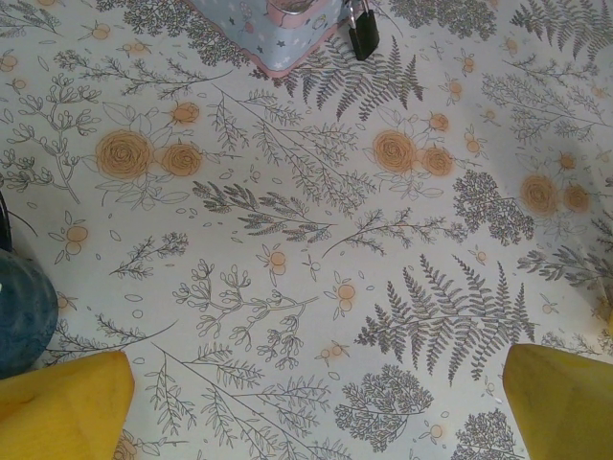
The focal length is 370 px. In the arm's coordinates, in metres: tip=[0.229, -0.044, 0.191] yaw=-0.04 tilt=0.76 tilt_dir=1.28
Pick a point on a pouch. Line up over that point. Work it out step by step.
Pouch: at (278, 29)
Spot straight below the gripper: (256, 348)
Error right in the picture ~ 0.003 m
Error up in the picture ~ 0.215 m
Picture right, in the arm's axes = (cos(yaw), sin(yaw)) = (cos(-0.04), sin(-0.04)) = (0.999, -0.040)
Picture up, in the arm's axes = (-sin(yaw), cos(yaw)) = (0.040, 0.999)
Move = error right * picture right + error up * picture up = 0.003 * (0.999, -0.040) + 0.215 * (0.040, 0.999) = (0.012, 0.215) m
New position = tip + move = (0.229, -0.044) + (0.012, 0.215) = (0.241, 0.171) m
Distance to move = sqrt(0.012**2 + 0.215**2) = 0.215 m
Lined up before moving (within 0.02 m)? 0.215 >= 0.02, so no
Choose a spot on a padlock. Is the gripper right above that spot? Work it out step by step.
Padlock: at (363, 36)
Spot straight below the gripper: (256, 348)
Error right in the picture ~ 0.083 m
Error up in the picture ~ 0.259 m
Picture right, in the arm's axes = (cos(yaw), sin(yaw)) = (cos(-0.04), sin(-0.04)) = (0.999, -0.040)
Picture up, in the arm's axes = (-sin(yaw), cos(yaw)) = (0.040, 0.999)
Move = error right * picture right + error up * picture up = 0.083 * (0.999, -0.040) + 0.259 * (0.040, 0.999) = (0.093, 0.255) m
New position = tip + move = (0.229, -0.044) + (0.093, 0.255) = (0.322, 0.211) m
Distance to move = sqrt(0.093**2 + 0.255**2) = 0.271 m
Lined up (within 0.02 m)? 0.271 >= 0.02, so no
